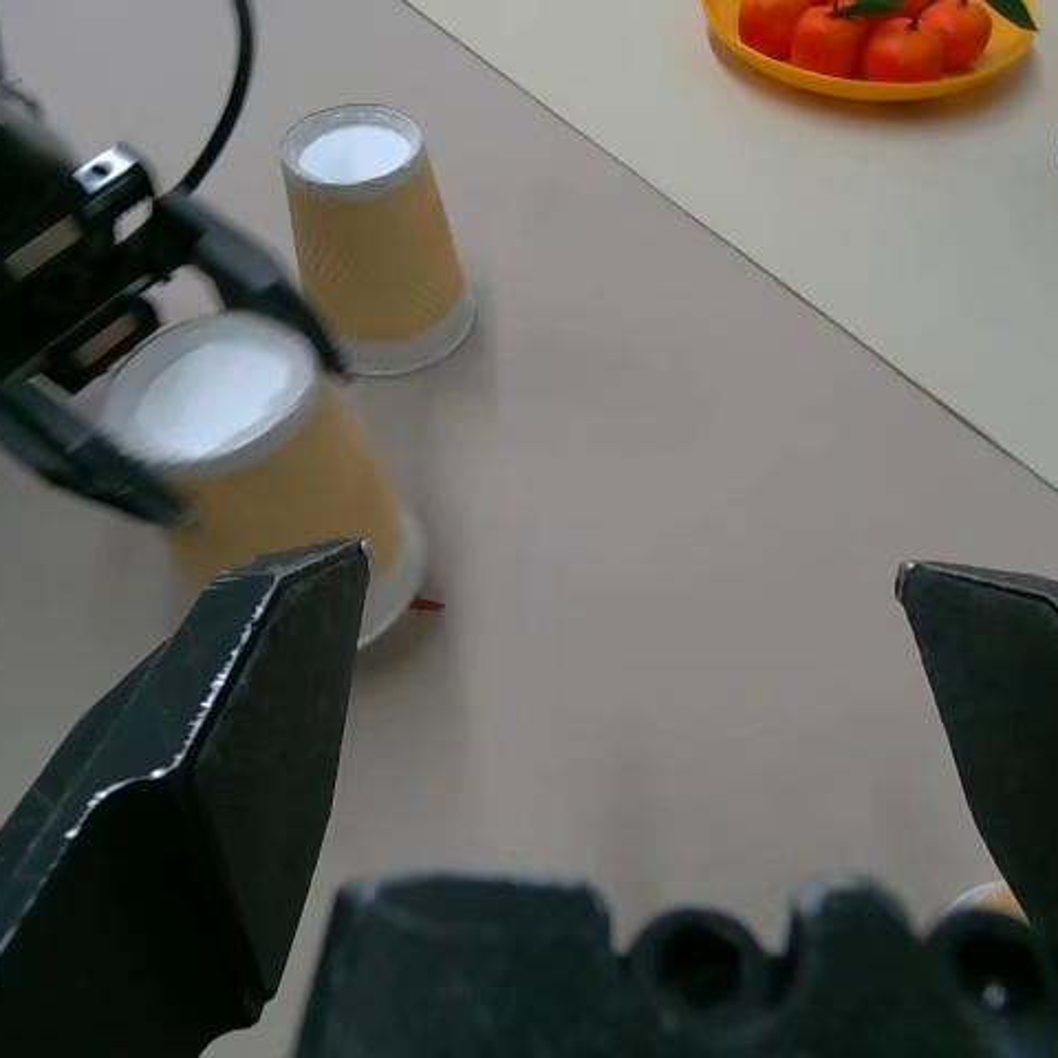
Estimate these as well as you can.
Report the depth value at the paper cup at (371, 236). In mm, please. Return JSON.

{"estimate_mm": 320}

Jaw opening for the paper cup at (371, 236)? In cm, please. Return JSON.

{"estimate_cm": 6.0}

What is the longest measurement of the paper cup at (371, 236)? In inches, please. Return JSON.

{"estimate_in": 4.2}

